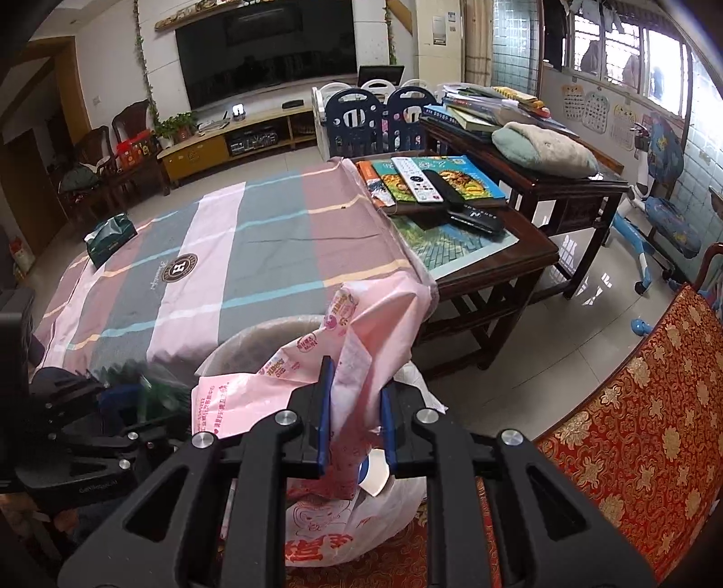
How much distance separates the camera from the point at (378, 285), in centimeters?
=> 11.9 centimeters from the camera.
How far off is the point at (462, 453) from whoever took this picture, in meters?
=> Looks like 0.060 meters.
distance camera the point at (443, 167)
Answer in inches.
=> The point at (443, 167) sits about 23.1 inches away.
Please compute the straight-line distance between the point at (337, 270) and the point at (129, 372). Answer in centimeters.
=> I get 37.0 centimeters.
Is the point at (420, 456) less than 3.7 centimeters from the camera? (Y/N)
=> N
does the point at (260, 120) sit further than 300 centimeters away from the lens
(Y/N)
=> N
